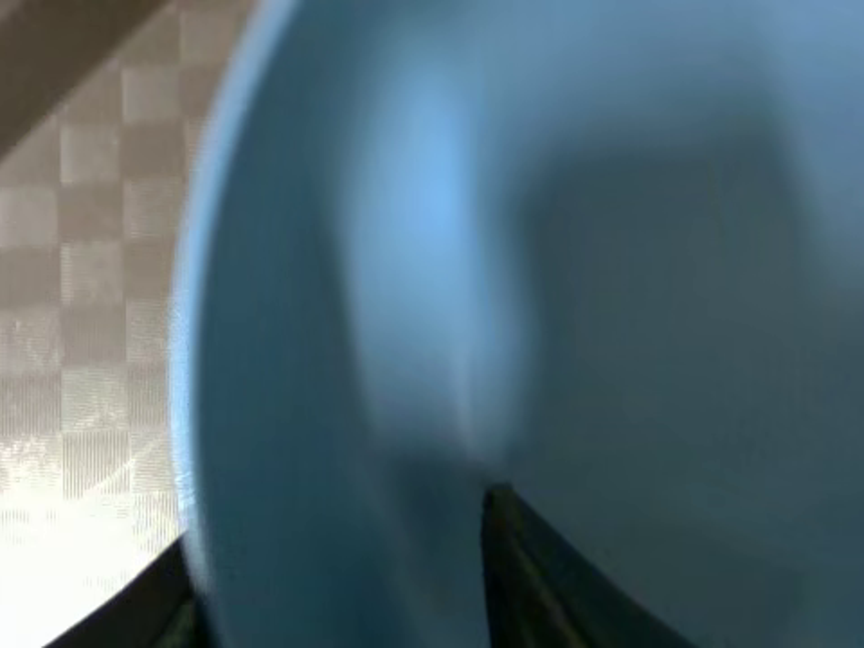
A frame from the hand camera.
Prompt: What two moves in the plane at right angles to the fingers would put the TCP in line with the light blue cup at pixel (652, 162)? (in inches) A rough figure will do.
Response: 2 inches right, then 2 inches up

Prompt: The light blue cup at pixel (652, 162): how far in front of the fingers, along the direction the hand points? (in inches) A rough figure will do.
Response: 2 inches

